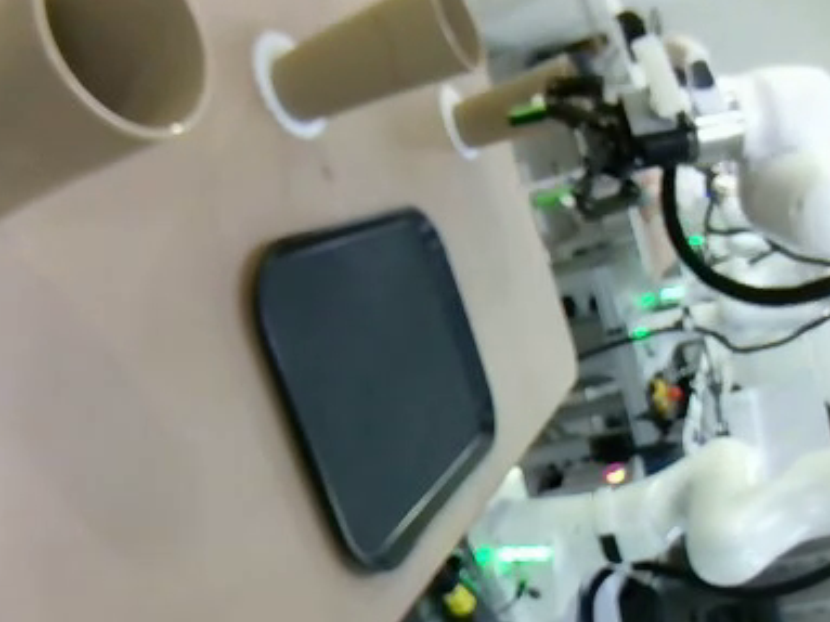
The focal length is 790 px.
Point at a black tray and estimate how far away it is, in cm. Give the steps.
Position in the image: (367, 339)
Opposite edges: (330, 231), (430, 517)
Size in the image = √((430 - 330)² + (517 - 231)²) = 303 px
Actual size ≈ 25.6 cm
Distance from the camera = focal length · actual size / size in the image = 790 · 25.6 / 303 = 66.7 cm
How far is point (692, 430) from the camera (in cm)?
244.3
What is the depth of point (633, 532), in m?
1.024
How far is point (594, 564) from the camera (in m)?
1.072
